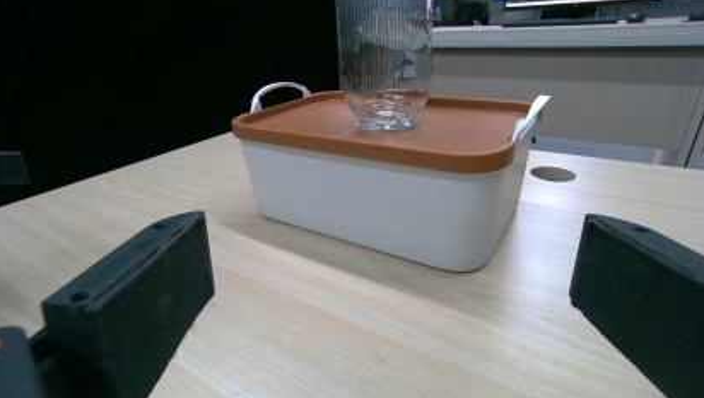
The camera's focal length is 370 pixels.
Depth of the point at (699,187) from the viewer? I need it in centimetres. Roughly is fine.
39 centimetres
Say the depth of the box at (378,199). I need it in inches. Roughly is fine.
11 inches
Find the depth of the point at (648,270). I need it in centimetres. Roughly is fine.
6 centimetres
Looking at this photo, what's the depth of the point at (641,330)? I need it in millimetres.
65 millimetres
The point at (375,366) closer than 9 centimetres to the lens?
no
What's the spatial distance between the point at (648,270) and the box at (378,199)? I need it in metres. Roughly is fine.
0.23 metres
